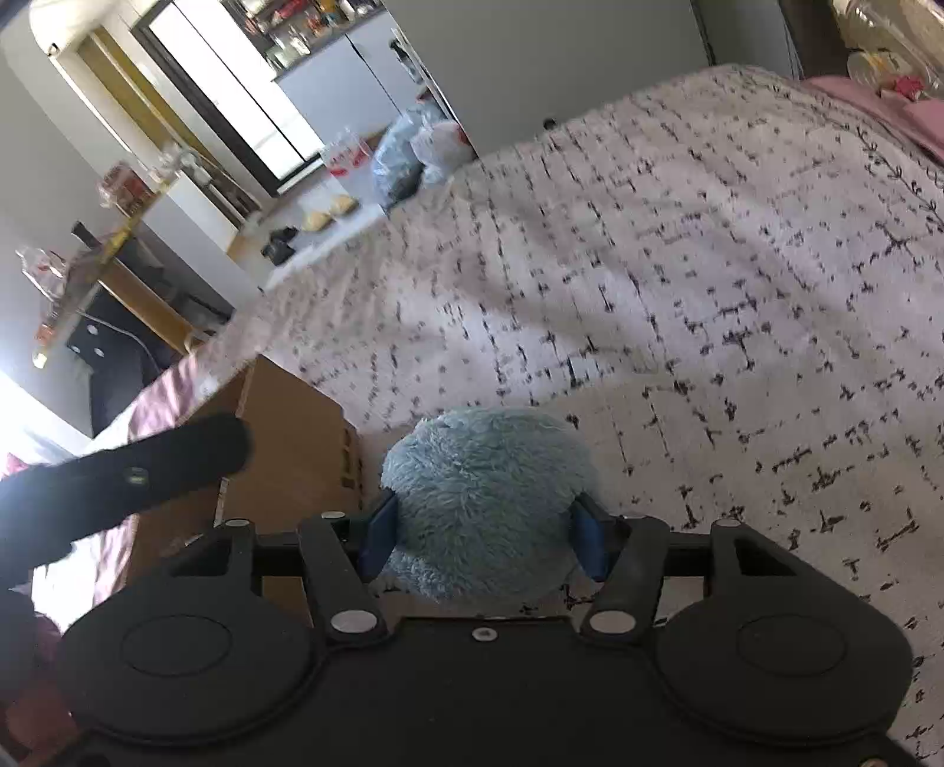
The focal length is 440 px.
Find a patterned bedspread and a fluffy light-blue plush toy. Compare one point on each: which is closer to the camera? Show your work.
Patterned bedspread: pixel (702, 272), depth ≈ 26.3 cm
Fluffy light-blue plush toy: pixel (487, 485), depth ≈ 12.5 cm
Depths: 12.5 < 26.3
Closer: fluffy light-blue plush toy
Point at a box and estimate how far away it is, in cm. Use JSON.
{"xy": [302, 469], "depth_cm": 23.2}
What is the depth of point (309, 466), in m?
0.240
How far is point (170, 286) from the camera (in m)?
1.320
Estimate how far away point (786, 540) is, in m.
0.152
